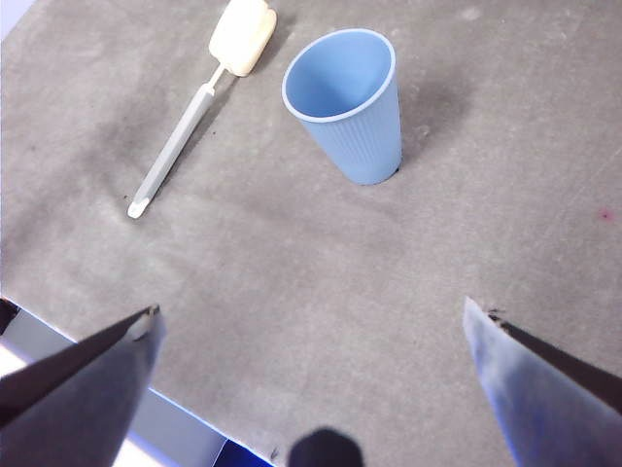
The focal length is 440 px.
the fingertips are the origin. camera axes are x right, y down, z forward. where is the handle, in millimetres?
(-133, -169, 359)

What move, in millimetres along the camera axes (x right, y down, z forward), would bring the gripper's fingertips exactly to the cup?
(18, -148, 229)

